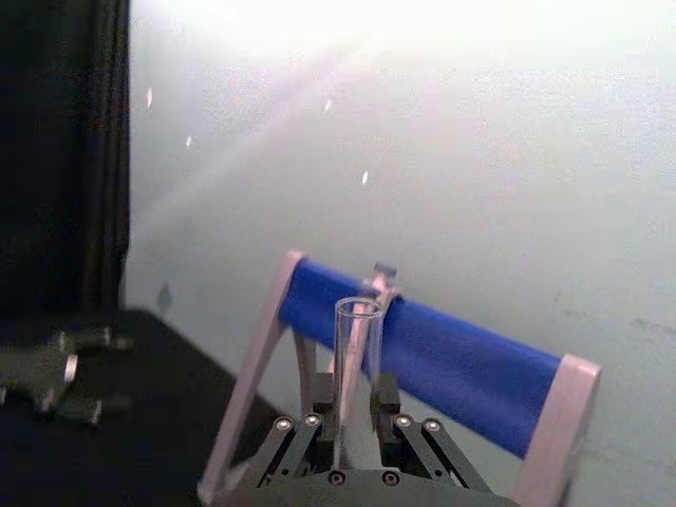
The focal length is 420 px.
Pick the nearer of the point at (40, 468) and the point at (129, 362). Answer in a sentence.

The closer one is the point at (40, 468).

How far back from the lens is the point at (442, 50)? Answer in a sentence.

The point at (442, 50) sits about 42.7 centimeters away.

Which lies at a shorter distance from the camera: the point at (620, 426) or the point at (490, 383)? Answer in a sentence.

The point at (490, 383) is nearer.

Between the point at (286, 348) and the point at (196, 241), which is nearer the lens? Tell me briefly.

Should be the point at (286, 348).

